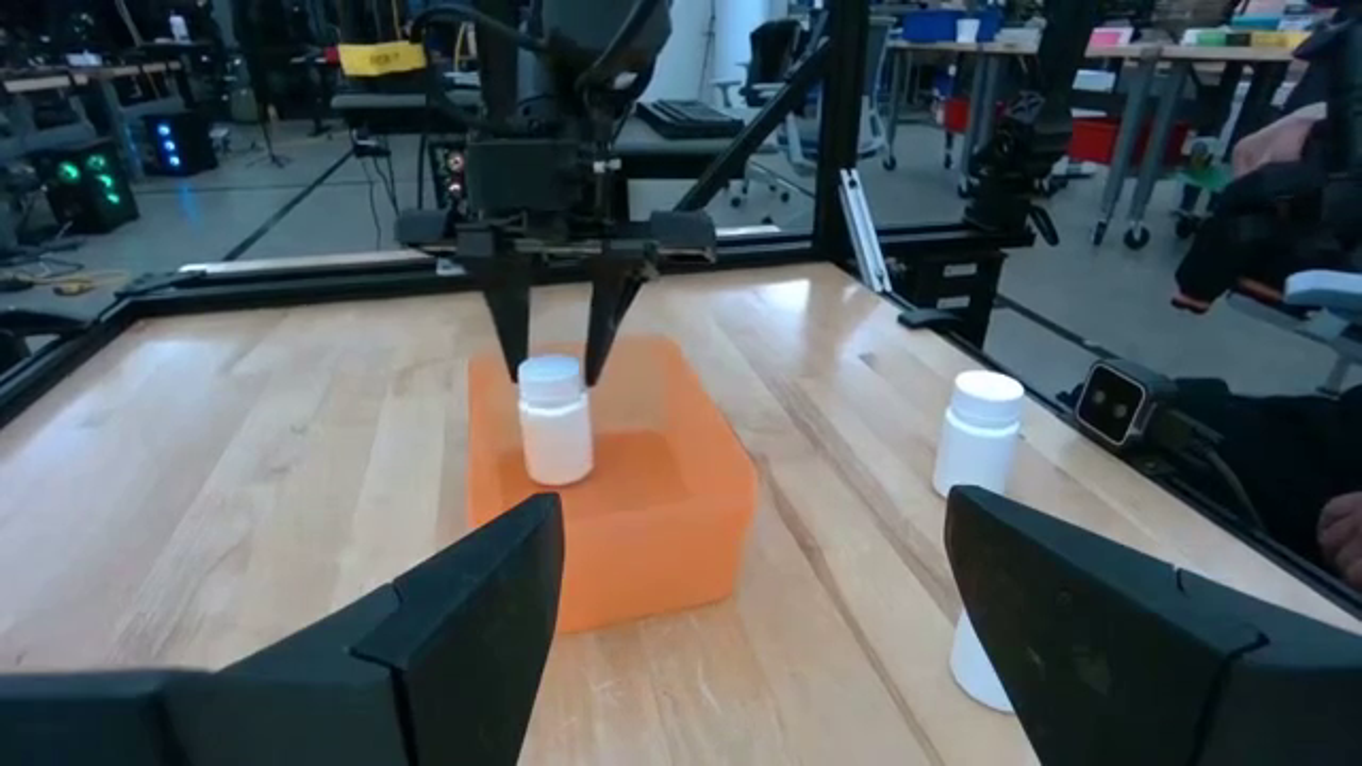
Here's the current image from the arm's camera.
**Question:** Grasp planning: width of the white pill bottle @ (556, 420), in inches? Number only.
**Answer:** 1.6

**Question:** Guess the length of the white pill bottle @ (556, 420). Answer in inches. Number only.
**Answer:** 3.0

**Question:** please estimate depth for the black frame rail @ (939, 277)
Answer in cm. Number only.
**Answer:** 84.3

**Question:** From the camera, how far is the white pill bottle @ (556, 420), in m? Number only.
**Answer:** 0.384

